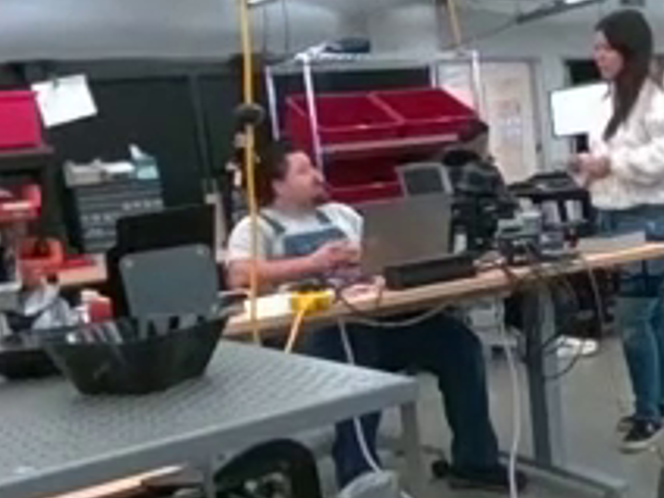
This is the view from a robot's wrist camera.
is the point at x=314, y=305 closer than 400 cm to the camera
Write 1 for yes and 0 for no.
1
is the point at x=317, y=214 closer than 200 cm to the camera
Write 1 for yes and 0 for no.
0
is the point at x=634, y=129 closer than 200 cm to the camera
Write 1 for yes and 0 for no.
0
is the point at x=286, y=430 closer than 100 cm to the camera
Write 1 for yes and 0 for no.
1
is the point at x=42, y=305 closer than 100 cm to the camera
Write 1 for yes and 0 for no.
0
is the point at x=39, y=261 closer than 100 cm to the camera
Write 1 for yes and 0 for no.
0
how far away is the point at x=402, y=39 from the camera in this shot
I need it in centimeters.
507
